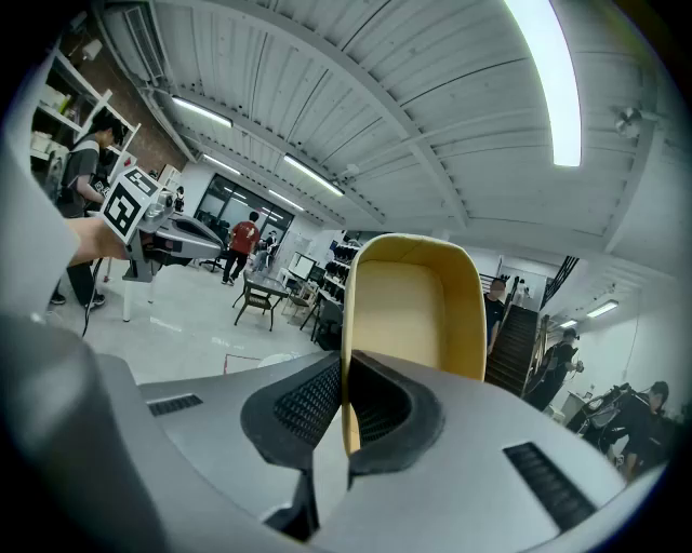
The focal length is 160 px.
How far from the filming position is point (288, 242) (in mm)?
4922

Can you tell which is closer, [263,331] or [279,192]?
[263,331]

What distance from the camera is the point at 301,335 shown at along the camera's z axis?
8.953 ft

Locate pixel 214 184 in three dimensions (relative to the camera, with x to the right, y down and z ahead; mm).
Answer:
(-4755, -3216, 4487)

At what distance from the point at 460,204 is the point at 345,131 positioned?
1829mm

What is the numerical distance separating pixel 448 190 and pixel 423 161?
54.7cm

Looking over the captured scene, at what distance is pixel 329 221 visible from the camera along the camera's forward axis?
5.150 metres

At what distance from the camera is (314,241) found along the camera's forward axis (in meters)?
5.243

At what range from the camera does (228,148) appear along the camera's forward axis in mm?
3186

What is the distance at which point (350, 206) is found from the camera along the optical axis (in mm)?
4070

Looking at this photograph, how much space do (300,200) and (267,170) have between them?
1281 millimetres

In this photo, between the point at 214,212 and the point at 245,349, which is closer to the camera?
the point at 245,349

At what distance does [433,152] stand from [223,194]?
644.3cm

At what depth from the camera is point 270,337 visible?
2192mm

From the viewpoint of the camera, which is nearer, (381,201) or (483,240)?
(483,240)

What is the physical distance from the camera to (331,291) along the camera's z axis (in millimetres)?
3613

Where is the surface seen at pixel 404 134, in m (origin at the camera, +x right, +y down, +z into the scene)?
(0.542, -1.313, 1.221)

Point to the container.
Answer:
[418,306]
